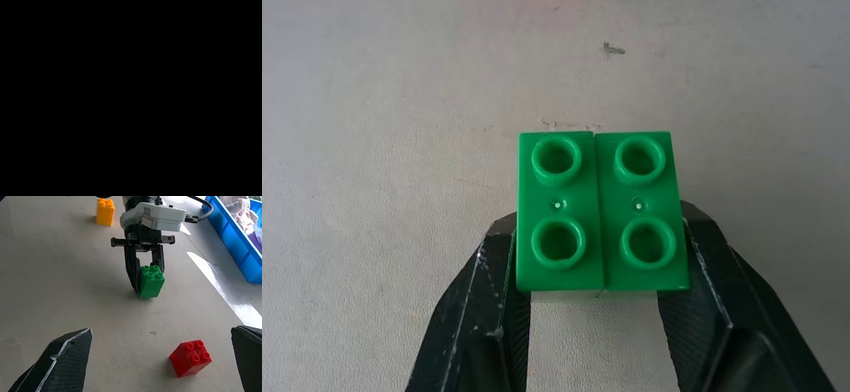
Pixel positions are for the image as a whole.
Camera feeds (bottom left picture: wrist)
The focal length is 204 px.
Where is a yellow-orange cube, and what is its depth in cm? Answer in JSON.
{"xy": [105, 212], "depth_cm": 36.4}
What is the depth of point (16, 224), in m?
0.318
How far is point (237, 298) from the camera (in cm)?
38.9
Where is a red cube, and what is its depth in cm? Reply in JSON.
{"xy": [189, 357], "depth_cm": 22.6}
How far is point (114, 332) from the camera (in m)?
0.259
